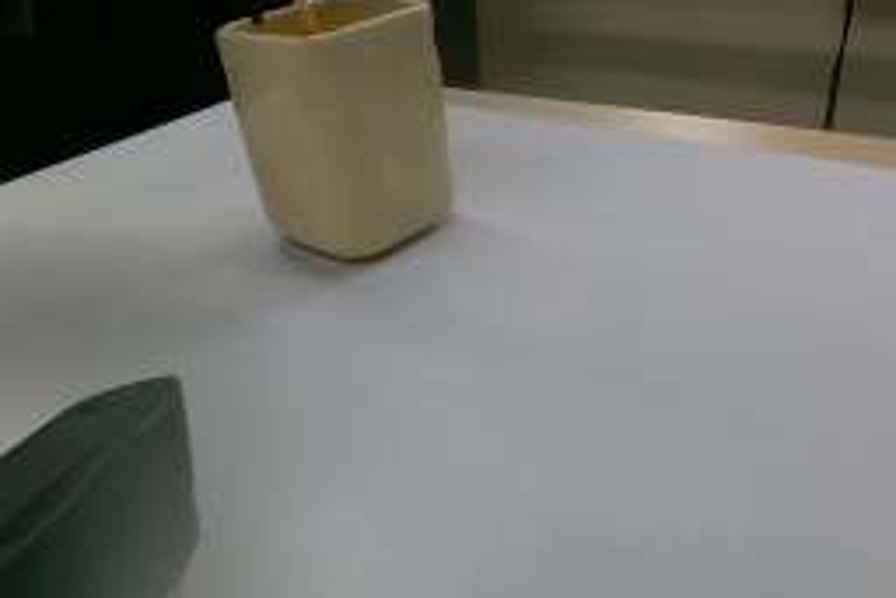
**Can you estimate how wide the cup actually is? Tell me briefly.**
3.9 inches wide.

